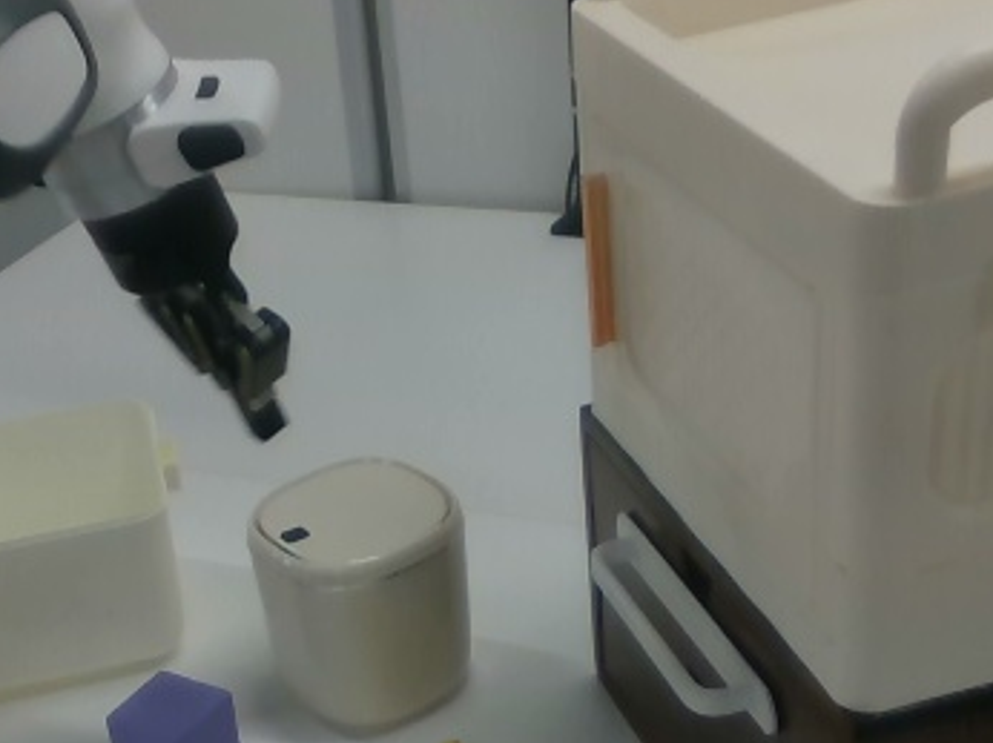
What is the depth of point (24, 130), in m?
0.786
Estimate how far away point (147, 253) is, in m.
0.912
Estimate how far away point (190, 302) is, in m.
0.956
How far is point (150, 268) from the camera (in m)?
0.918
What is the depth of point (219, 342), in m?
0.967
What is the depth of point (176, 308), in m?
0.975
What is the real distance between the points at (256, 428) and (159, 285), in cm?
12.7
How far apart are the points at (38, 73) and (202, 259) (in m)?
0.159
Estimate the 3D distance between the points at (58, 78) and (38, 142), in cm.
3.2
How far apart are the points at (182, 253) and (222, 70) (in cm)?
9.5
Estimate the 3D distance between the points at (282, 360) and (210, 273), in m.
0.069
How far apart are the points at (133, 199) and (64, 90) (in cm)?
9.2
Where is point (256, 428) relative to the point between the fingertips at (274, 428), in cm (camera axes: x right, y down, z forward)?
-1.0, 0.1, -1.3
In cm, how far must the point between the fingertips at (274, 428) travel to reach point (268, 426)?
2.0
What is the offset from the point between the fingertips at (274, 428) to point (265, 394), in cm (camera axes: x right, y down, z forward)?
-0.4, -1.8, -2.5
